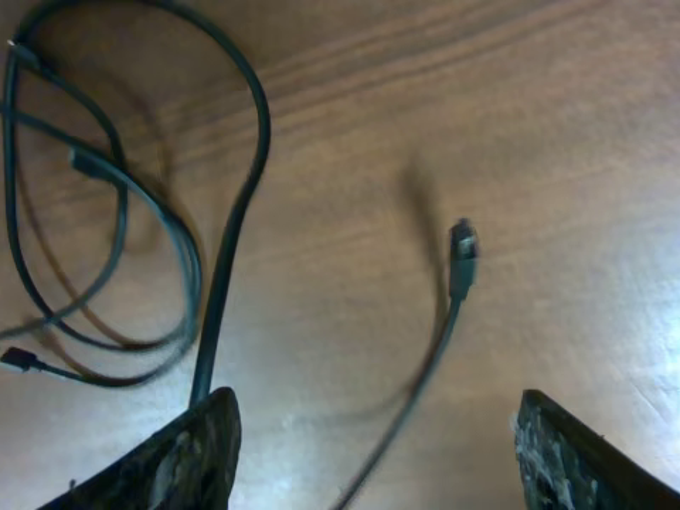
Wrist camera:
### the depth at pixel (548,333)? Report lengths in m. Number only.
0.241

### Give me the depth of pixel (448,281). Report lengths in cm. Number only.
25.2

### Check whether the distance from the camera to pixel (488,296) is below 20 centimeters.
No.

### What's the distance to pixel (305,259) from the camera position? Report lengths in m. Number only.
0.277

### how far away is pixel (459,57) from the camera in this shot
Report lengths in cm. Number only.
22.1

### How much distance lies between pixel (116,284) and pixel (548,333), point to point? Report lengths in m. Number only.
0.281

